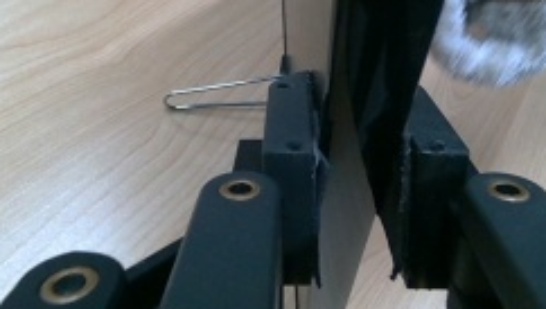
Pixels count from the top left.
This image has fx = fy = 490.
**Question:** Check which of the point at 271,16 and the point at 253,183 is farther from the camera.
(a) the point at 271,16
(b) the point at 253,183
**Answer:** a

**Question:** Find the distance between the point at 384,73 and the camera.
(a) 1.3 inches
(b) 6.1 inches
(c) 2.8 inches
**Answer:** c

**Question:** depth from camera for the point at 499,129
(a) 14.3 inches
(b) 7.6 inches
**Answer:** a

